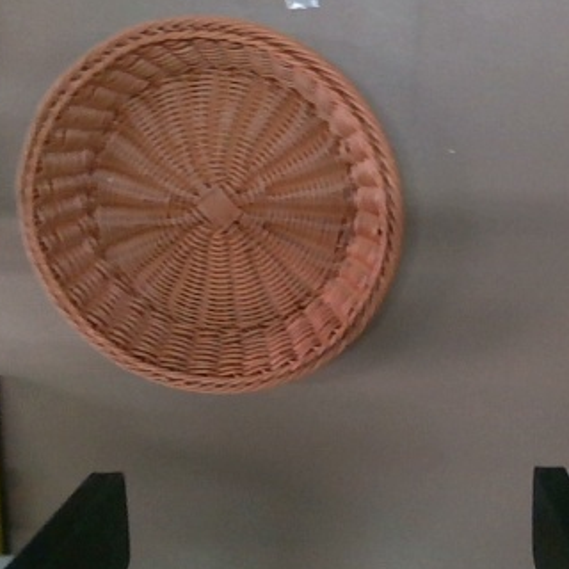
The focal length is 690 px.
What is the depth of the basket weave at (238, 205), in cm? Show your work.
Actual span ≈ 29.1 cm
Edge pixels: (20, 205), (400, 205)
Apparent span = 400 - 20 = 380 px
Depth = focal length × actual span / apparent span = 690 × 29.1 / 380 = 52.8 cm
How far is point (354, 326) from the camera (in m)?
0.541
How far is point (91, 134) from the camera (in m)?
0.544
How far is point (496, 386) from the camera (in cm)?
61.1
